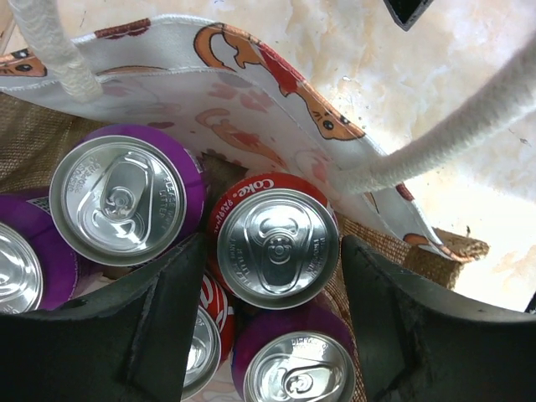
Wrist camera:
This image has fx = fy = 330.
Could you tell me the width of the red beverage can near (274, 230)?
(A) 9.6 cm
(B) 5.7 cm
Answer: (B) 5.7 cm
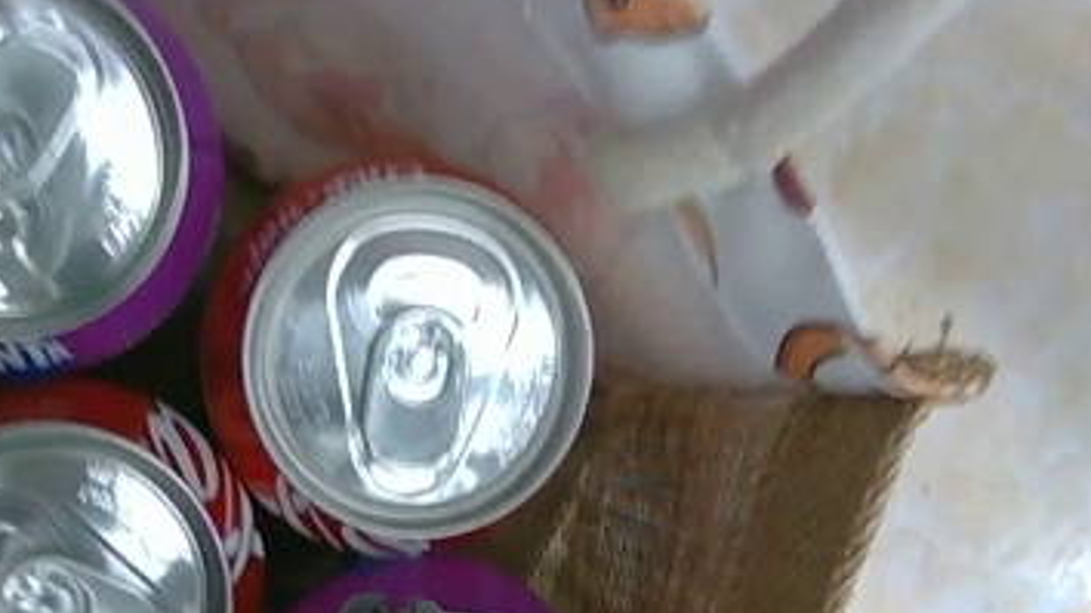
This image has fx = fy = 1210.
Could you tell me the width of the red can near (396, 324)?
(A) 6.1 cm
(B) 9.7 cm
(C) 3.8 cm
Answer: (A) 6.1 cm
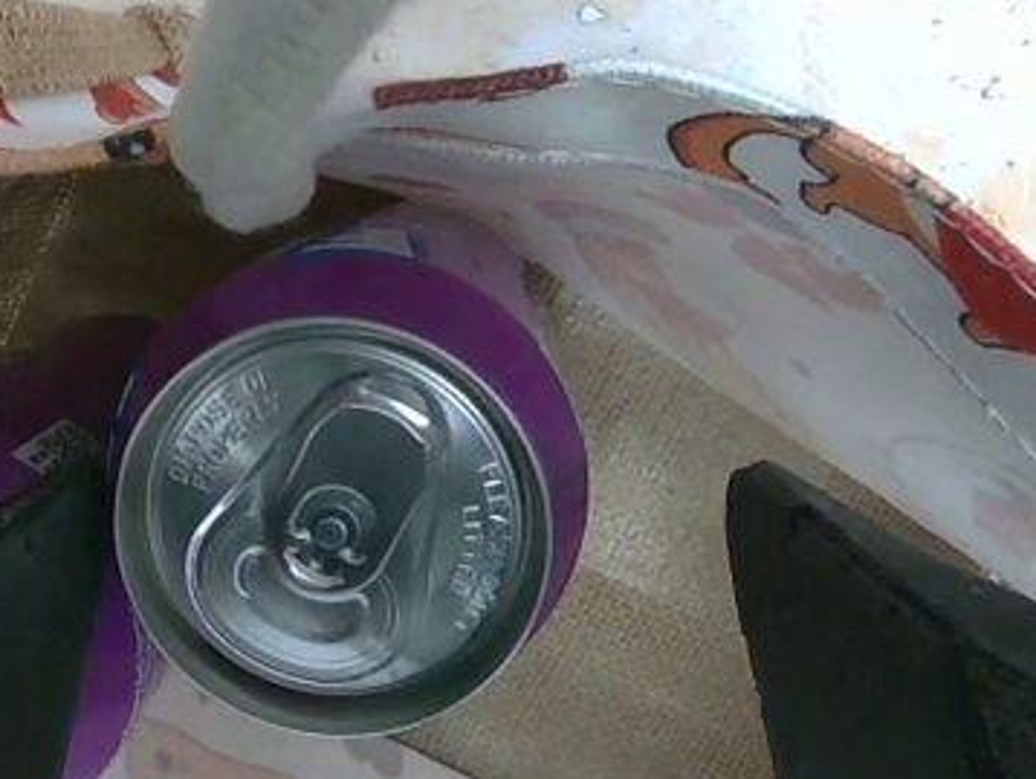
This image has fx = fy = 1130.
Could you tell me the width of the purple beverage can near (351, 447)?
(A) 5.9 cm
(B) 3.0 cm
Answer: (A) 5.9 cm
